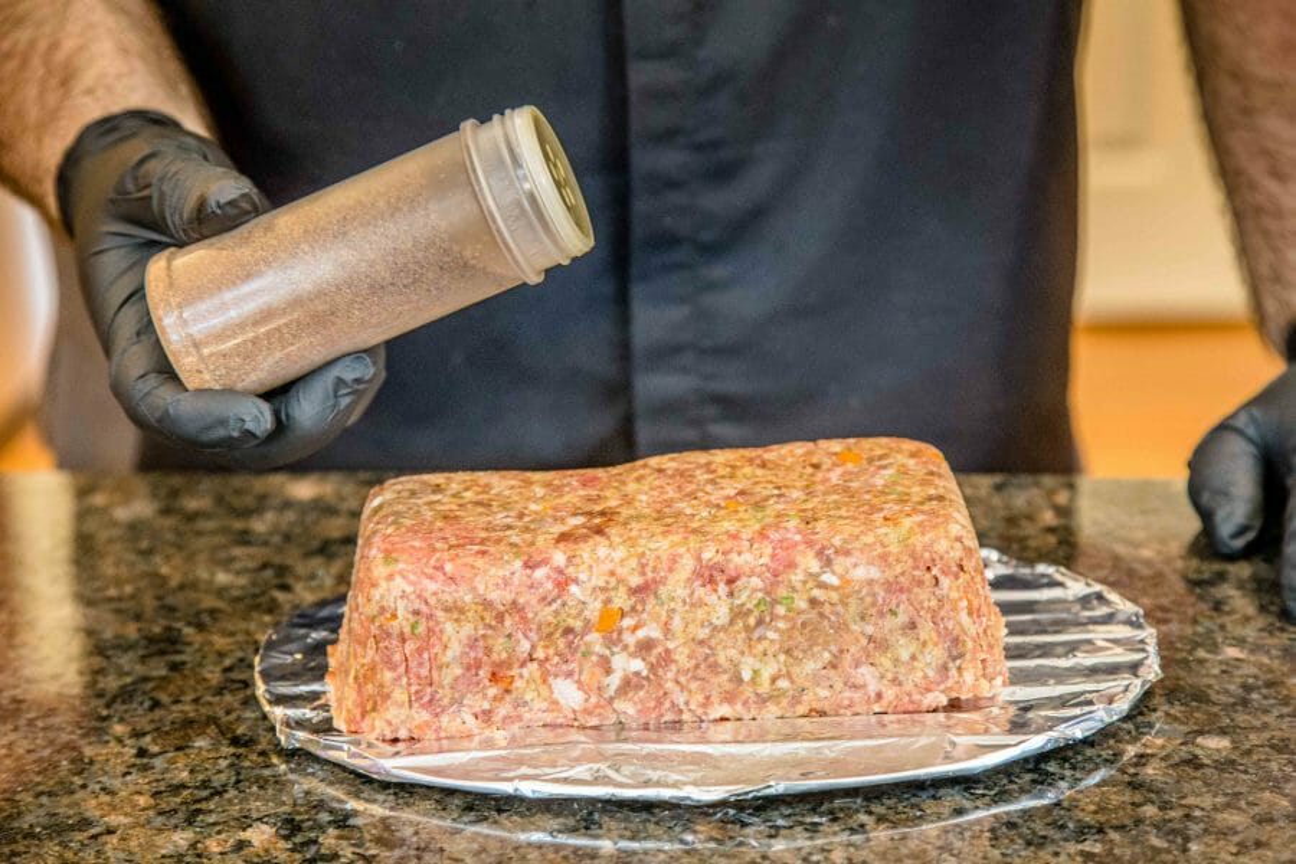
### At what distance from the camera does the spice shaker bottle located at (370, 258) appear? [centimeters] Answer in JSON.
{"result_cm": 73.6}

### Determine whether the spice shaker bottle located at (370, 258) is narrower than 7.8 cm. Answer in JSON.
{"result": true}

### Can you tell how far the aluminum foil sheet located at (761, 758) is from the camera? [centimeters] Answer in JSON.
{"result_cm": 71.8}

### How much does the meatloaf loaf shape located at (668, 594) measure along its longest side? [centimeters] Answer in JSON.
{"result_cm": 20.3}

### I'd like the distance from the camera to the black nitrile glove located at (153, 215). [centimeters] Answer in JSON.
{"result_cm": 81.9}

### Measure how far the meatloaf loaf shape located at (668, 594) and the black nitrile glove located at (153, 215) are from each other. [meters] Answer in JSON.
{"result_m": 0.235}

